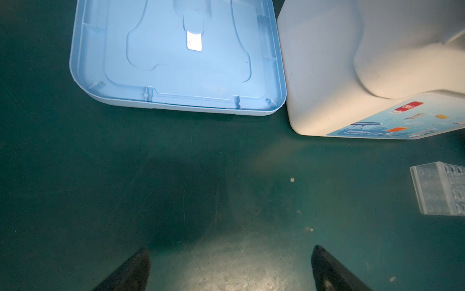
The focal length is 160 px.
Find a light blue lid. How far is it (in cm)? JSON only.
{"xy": [176, 63], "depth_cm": 19.6}
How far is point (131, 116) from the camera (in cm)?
17.3
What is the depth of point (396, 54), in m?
0.109
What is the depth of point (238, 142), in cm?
20.0
